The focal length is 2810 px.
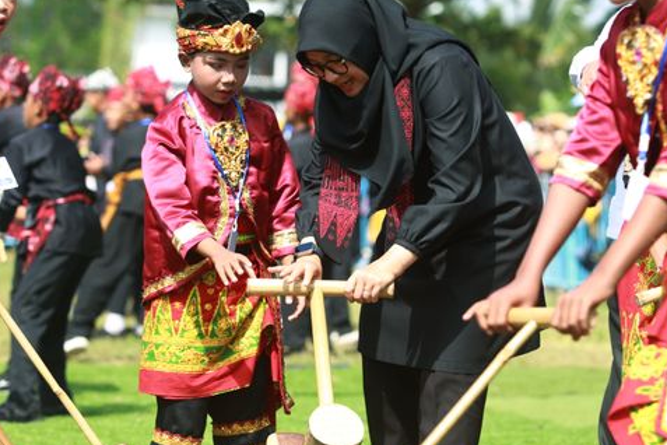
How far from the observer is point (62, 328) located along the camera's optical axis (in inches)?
682

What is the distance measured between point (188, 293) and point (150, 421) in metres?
6.50

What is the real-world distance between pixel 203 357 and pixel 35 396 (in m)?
6.74

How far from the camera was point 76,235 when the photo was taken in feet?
56.6

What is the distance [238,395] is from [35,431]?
5707 mm

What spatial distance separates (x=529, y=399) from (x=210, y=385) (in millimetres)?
9420

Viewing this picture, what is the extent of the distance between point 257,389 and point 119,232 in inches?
517

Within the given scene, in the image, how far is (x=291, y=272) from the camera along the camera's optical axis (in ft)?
31.5

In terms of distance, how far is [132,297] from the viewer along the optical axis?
26.4m

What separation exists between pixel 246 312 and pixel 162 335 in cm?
33

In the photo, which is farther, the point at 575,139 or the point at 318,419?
the point at 318,419

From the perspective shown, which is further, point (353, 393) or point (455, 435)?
point (353, 393)

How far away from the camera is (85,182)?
1771 centimetres

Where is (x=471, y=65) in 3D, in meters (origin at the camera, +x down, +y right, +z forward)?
(-0.56, 0.49, 9.96)

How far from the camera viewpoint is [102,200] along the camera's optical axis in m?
27.0

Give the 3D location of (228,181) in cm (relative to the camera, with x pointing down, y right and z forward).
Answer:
(-15, -39, 1048)

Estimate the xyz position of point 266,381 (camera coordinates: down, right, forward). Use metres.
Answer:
(0.61, -0.26, 10.84)

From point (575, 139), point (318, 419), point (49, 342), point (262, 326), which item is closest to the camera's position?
point (575, 139)

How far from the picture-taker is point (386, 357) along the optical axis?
10.2 meters

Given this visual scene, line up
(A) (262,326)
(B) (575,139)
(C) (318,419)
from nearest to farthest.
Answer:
(B) (575,139) < (C) (318,419) < (A) (262,326)

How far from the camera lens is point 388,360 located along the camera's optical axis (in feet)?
33.3

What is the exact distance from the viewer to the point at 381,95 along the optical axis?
965 centimetres

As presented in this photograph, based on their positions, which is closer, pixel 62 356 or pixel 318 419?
pixel 318 419
